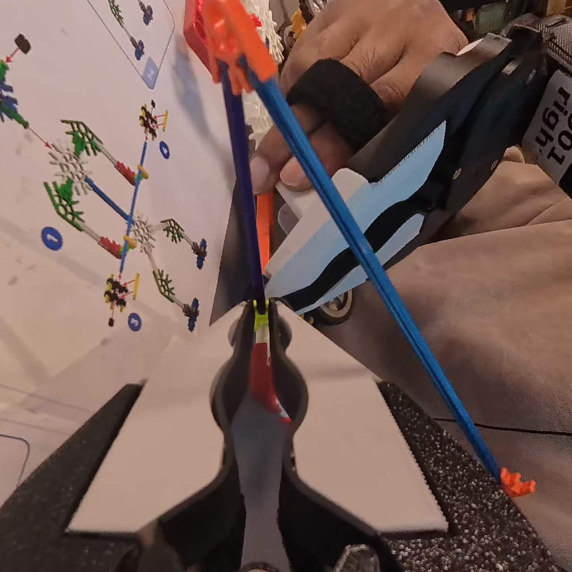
- Estimate how far from the lens the orange connector near (237,37) is.
- 81 millimeters
- Estimate how far from the lens the surface at (473,61) is.
- 157 millimeters
- Estimate how far from the lens the surface at (51,11) is.
- 130 millimeters
- Estimate how far from the lens the lighter blue rod near (370,250) is.
- 107 millimeters
- Estimate how far from the lens the dark blue rod near (241,171) is.
- 107 millimeters
- Estimate how far from the lens the surface at (508,241) is.
- 333 millimeters
- Give the depth of the surface at (412,190) relative to the camera.
- 175 millimeters
- Tell me: the surface at (95,38) or the surface at (52,356), which is nearer the camera?
- the surface at (52,356)
